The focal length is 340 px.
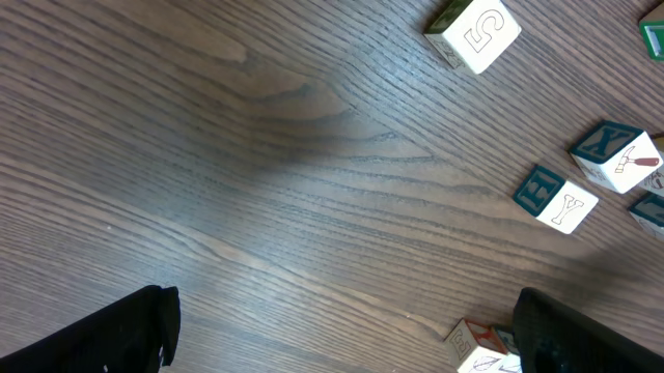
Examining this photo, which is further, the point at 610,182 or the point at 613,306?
the point at 613,306

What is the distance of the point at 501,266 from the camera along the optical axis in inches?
10.56

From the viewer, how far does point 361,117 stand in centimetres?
20.8

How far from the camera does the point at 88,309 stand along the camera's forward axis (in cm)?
24.5

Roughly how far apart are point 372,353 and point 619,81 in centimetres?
27.3

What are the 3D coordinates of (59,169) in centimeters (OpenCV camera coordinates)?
(-16.5, -1.1, 20.2)

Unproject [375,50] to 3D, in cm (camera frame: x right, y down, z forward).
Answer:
(2.4, -7.9, 19.3)

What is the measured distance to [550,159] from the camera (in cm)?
23.3

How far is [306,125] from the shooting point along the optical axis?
206mm

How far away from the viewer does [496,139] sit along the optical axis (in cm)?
22.3

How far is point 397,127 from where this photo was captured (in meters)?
0.21

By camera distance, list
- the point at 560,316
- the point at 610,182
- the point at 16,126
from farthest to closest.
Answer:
the point at 610,182
the point at 16,126
the point at 560,316

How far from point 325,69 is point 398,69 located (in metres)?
0.04

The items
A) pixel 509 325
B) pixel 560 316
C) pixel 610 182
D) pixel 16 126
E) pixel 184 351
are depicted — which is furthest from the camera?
pixel 509 325

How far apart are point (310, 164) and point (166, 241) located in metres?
0.11

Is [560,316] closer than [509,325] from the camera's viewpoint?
Yes

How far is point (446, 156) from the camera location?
0.736 feet

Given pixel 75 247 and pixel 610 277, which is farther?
pixel 610 277

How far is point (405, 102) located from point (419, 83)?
1.4 centimetres

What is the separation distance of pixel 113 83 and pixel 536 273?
0.33m

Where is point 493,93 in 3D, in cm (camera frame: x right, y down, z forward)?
(10.0, -5.9, 21.0)

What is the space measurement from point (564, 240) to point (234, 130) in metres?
0.26

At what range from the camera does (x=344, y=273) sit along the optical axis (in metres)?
0.26
